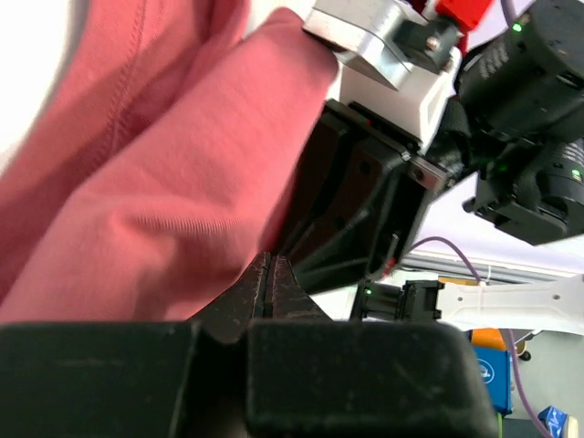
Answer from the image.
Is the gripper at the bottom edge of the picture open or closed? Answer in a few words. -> Closed, or nearly so
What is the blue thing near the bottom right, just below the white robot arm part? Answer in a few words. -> A blue box
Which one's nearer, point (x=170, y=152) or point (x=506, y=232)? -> point (x=170, y=152)
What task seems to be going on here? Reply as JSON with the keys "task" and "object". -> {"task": "handling or folding fabric with robot grippers", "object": "salmon-pink cloth"}
